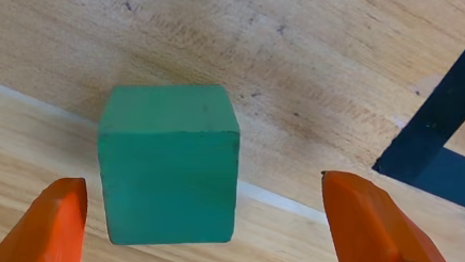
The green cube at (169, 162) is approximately 0.040 m in width.
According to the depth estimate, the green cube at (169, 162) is 0.121 m from the camera.
